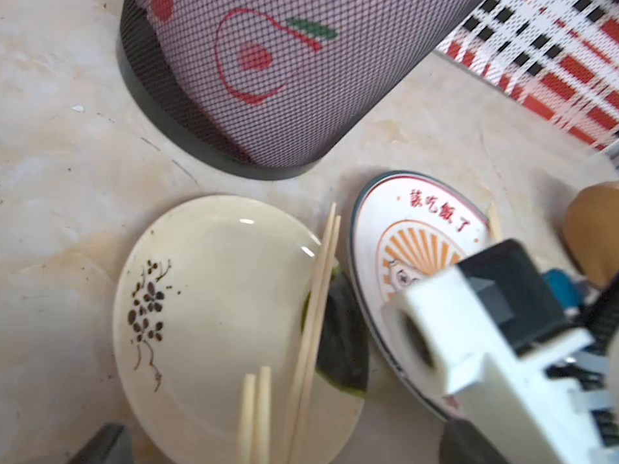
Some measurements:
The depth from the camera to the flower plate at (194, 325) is 0.237 m.
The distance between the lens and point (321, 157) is 0.342 m.
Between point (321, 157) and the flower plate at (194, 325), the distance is 0.163 m.
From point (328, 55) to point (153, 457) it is 0.204 m.
